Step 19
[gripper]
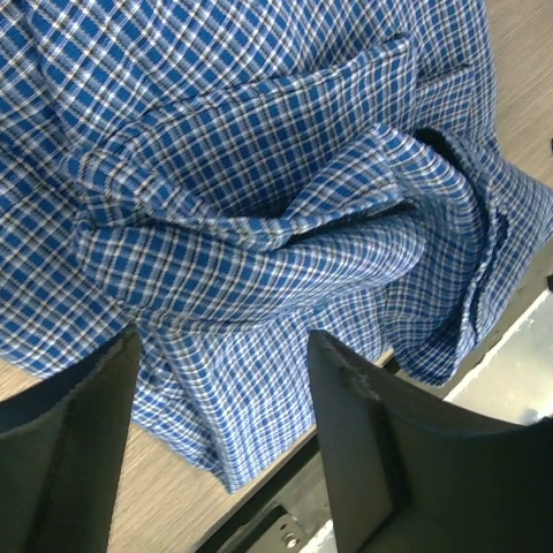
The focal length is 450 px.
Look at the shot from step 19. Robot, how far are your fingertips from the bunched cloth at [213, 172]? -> Roughly 54 mm.
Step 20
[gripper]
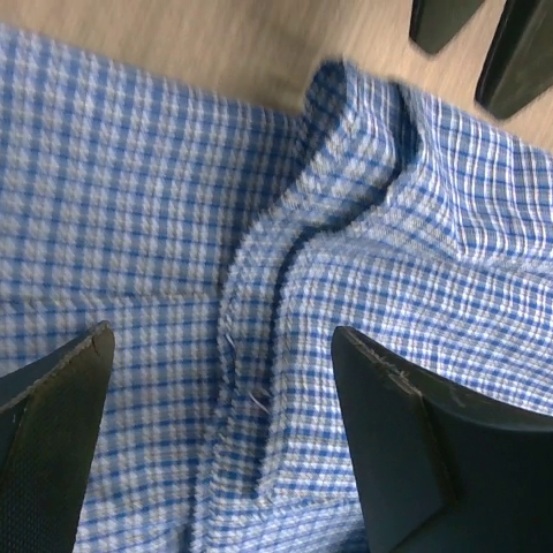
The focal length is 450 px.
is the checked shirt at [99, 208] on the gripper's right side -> No.
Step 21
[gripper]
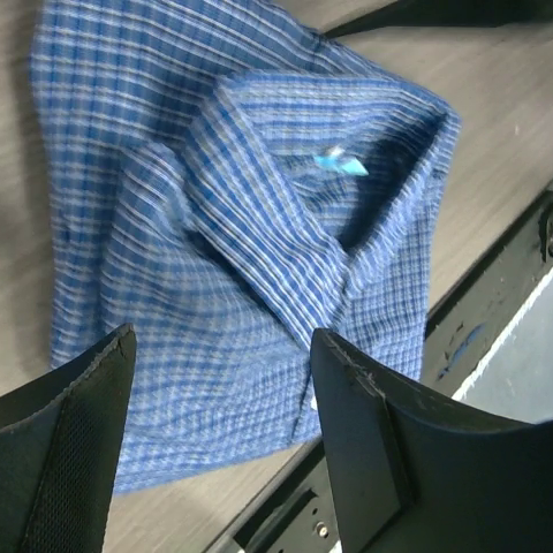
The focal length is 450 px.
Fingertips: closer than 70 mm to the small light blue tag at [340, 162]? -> No.
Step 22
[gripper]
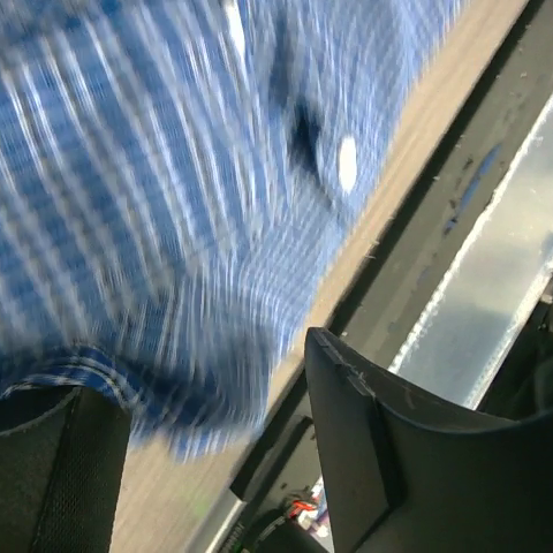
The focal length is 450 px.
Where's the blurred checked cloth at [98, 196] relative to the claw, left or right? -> Going by the photo, left.
